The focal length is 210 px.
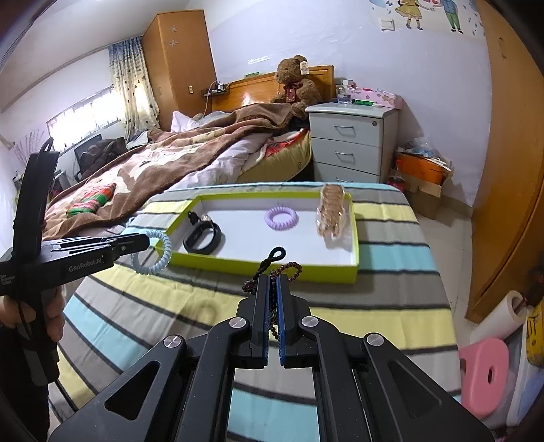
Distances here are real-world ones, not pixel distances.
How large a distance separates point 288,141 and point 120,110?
2418 mm

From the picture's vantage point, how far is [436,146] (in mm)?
901

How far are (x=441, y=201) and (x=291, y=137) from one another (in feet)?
3.46

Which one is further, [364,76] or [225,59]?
[225,59]

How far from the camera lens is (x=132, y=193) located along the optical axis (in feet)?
2.17

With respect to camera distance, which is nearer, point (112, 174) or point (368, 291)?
point (368, 291)

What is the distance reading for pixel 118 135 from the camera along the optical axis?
1.95 metres

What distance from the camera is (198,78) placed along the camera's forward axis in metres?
1.76

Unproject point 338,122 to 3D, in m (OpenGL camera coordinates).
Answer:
(0.324, 0.504, -0.869)

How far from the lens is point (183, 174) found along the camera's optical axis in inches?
29.19

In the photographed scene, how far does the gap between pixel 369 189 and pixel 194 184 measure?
55.1cm

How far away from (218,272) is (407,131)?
1.34 meters

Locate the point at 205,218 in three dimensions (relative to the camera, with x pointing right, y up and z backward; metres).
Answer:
(-0.111, 0.018, -0.349)

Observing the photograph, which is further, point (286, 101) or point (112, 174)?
point (112, 174)

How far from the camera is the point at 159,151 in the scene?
1250 millimetres

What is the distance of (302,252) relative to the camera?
0.27m

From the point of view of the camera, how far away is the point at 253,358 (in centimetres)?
6.4
